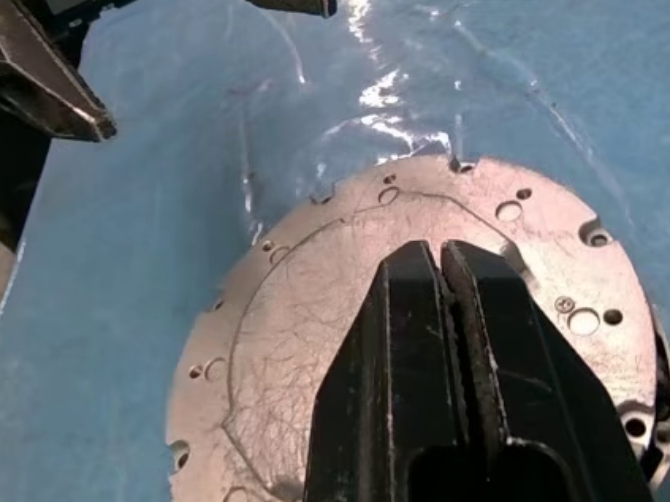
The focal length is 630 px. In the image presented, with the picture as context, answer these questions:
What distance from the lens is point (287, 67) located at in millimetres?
294

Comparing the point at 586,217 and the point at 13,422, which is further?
the point at 13,422

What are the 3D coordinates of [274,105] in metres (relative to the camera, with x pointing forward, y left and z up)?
(0.276, 0.026, 0.064)

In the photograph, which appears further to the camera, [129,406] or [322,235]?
[129,406]

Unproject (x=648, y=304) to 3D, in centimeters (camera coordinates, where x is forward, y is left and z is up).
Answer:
(10.4, -5.3, -0.9)

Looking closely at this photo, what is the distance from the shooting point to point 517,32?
231 mm

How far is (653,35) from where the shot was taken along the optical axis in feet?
0.645

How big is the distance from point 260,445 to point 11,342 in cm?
18.1

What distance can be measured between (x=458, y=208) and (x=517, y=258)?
0.058 feet

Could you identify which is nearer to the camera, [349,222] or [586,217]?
[586,217]

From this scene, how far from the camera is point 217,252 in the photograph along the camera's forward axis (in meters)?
0.230

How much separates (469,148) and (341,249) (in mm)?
90

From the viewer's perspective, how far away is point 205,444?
0.392ft

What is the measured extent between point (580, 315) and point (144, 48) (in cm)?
36.1

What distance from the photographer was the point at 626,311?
10.4 centimetres

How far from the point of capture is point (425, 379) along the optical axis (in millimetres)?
65

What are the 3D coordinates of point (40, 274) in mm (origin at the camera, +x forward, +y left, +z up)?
(279, 127, -10)

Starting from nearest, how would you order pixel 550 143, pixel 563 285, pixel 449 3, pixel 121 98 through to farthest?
pixel 563 285 → pixel 550 143 → pixel 449 3 → pixel 121 98

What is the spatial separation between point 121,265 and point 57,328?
33mm

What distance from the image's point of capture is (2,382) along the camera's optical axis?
24.0 centimetres

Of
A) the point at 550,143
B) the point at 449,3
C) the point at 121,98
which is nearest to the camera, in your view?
the point at 550,143

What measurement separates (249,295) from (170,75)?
0.827 feet

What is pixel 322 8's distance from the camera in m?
0.128
